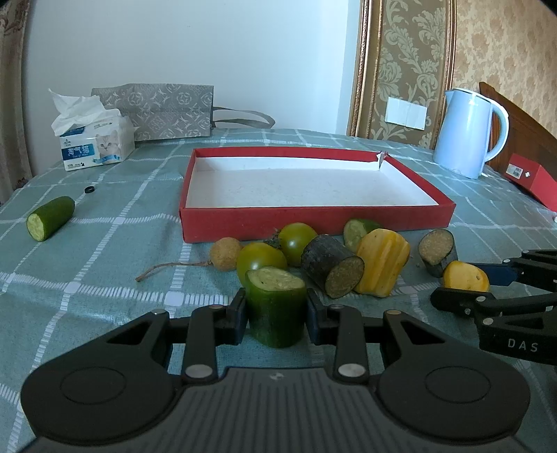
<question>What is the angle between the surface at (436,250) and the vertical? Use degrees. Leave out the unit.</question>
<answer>35</answer>
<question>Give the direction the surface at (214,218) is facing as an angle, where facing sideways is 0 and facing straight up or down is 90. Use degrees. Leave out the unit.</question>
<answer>3</answer>
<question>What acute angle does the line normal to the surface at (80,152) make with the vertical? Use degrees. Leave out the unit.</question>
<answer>89</answer>
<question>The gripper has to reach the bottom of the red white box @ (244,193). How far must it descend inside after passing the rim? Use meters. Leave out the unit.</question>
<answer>0.032</answer>
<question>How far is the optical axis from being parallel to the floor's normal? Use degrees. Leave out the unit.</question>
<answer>58</answer>
